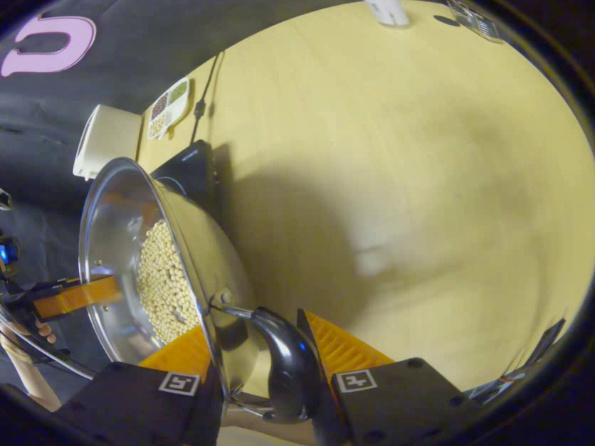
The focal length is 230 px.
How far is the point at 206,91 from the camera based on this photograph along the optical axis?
34.0 centimetres

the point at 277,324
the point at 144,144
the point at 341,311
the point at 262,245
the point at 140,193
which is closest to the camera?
the point at 277,324

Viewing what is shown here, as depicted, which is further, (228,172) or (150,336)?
(228,172)

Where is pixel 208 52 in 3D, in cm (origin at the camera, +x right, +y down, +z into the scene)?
(-18.4, -45.3, 35.7)

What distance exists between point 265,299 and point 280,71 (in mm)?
391

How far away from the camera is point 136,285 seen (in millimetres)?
233

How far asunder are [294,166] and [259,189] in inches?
2.34

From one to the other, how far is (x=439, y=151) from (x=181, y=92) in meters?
0.505

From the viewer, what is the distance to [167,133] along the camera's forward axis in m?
0.413

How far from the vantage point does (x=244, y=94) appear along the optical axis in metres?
0.321

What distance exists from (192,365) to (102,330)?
0.861ft

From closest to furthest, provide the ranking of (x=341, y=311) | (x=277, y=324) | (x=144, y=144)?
(x=277, y=324) → (x=341, y=311) → (x=144, y=144)

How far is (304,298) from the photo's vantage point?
0.261 metres

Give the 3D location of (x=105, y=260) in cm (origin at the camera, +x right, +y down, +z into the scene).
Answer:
(-25.2, 6.0, 22.1)

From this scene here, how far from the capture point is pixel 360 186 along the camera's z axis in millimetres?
239

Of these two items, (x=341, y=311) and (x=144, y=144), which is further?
(x=144, y=144)

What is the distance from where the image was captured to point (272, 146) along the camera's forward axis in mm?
291

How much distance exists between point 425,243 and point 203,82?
1.698 feet

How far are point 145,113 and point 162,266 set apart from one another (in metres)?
0.571

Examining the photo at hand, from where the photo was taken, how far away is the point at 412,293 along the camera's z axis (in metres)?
0.207

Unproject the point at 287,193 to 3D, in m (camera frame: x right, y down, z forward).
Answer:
(-0.012, -0.040, 0.278)

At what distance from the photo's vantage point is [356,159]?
0.791ft

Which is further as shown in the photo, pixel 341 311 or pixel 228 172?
pixel 228 172
